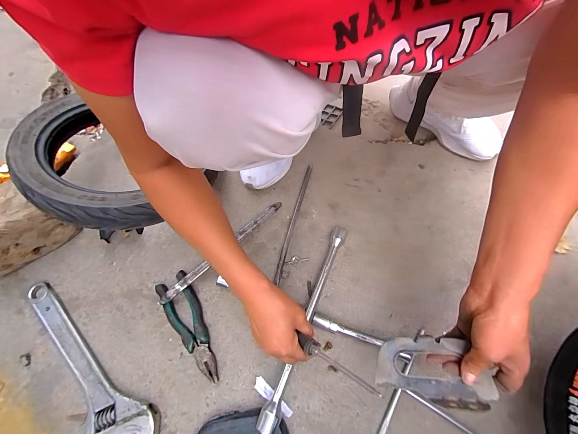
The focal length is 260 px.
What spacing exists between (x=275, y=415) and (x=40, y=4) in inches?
18.83

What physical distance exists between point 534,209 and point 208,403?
1.668 ft

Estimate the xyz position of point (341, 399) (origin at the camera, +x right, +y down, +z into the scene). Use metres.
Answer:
(0.084, 0.293, 0.419)

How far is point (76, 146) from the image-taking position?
25.66 inches

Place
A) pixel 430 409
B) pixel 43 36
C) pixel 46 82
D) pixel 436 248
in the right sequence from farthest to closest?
pixel 46 82, pixel 436 248, pixel 430 409, pixel 43 36

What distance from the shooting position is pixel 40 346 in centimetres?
44.6

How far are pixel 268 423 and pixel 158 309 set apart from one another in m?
0.263

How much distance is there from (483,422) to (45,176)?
786 mm

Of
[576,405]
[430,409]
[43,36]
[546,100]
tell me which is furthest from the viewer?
[430,409]

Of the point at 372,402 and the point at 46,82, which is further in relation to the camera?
the point at 46,82

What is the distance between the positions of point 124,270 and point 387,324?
50.1 centimetres

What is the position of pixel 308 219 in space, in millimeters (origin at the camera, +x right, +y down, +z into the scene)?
(40, 6, 541)

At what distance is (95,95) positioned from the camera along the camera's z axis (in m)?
0.230

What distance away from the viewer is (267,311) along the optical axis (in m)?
0.344

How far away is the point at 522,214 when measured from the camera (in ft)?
0.891

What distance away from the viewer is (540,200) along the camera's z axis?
26.0cm

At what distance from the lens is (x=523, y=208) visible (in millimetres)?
271

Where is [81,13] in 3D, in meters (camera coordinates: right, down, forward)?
(-0.119, -0.117, 0.149)

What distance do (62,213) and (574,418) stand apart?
74.4cm

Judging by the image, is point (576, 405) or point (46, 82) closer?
point (576, 405)

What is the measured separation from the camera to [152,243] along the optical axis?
1.715ft

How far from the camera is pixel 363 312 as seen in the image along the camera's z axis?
0.470 metres

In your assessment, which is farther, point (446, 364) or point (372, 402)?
point (372, 402)
